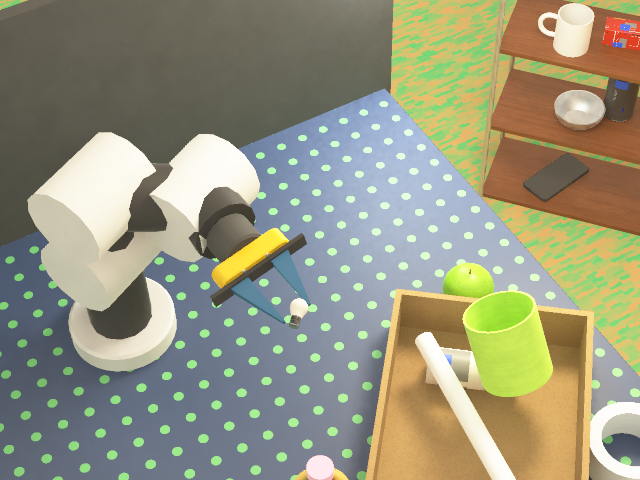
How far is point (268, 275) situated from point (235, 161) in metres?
0.29

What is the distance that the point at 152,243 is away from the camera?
5.138 feet

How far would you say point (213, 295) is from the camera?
1.44 metres

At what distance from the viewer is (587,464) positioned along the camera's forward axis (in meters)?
1.48

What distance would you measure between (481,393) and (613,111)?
1180mm

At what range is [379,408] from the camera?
5.027 ft

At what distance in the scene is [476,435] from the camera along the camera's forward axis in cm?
150.9

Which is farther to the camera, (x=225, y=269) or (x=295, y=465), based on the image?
(x=295, y=465)

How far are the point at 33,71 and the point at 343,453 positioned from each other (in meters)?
0.64

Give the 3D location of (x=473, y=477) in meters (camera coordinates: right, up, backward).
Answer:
(0.192, -0.296, -1.549)

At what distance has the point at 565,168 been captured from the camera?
2.85 m

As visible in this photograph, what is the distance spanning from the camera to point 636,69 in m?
2.44

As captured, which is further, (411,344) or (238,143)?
(238,143)

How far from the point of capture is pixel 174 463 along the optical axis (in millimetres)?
1574

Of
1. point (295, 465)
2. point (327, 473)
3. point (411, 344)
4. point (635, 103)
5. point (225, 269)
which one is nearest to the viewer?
point (327, 473)

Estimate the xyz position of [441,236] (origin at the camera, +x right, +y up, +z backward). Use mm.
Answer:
(177, 5, -1806)

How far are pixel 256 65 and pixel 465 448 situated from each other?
642mm
